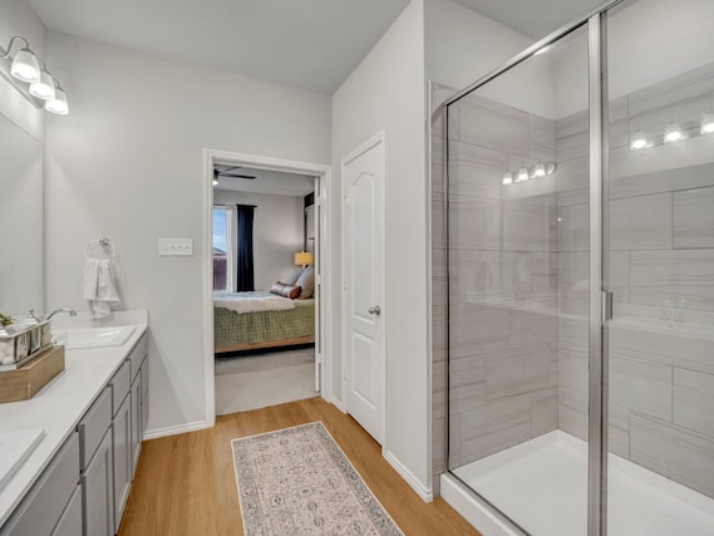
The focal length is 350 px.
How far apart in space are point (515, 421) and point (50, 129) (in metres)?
3.28

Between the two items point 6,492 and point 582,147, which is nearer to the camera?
point 6,492

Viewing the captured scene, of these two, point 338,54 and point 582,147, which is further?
point 338,54

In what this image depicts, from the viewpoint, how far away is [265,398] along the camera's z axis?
124 inches

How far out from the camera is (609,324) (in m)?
1.25

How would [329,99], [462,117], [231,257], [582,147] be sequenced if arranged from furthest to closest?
[231,257] > [329,99] > [462,117] > [582,147]

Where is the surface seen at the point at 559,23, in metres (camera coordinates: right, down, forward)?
(1.21, -1.46, 2.06)

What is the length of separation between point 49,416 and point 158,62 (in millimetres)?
2409

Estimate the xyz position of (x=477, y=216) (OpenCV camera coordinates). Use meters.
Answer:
(0.65, -0.28, 1.87)

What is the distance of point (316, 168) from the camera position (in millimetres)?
3000

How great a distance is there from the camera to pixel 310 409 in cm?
293

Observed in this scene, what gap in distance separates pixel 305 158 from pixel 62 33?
65.4 inches

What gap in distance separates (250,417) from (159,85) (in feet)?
8.26

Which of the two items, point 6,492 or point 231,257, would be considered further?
point 231,257

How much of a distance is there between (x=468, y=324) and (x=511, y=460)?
0.75 metres

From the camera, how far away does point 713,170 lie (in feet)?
4.56

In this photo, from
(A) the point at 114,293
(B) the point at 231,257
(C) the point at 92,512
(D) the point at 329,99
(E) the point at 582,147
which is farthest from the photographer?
(B) the point at 231,257

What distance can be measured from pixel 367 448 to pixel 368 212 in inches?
62.5

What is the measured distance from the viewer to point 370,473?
205cm

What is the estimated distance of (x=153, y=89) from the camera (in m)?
2.49

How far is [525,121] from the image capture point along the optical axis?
1846 millimetres

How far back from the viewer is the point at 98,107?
7.72 feet

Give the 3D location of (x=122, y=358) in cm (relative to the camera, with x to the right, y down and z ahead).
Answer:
(-105, 41, 163)
